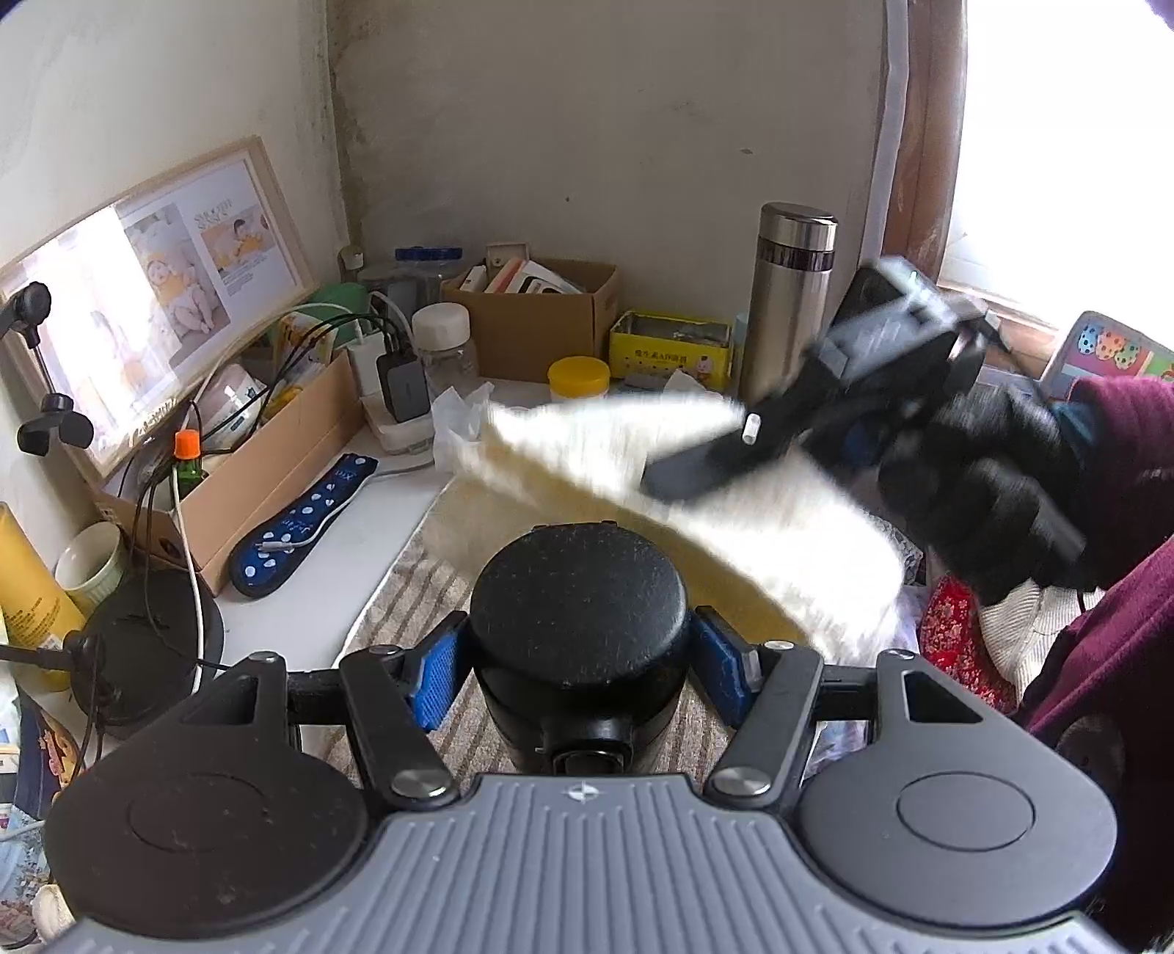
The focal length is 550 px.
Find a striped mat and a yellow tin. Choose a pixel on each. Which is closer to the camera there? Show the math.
Striped mat: pixel (410, 617), depth ≈ 38.5 cm
Yellow tin: pixel (671, 351), depth ≈ 59.7 cm
Comparison: 38.5 < 59.7
Closer to the camera: striped mat
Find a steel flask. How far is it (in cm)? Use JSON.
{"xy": [790, 301], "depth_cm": 49.4}
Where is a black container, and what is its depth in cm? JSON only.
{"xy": [577, 610], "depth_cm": 11.7}
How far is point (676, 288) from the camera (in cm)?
66.2
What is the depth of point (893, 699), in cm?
7.3
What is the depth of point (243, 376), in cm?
45.4
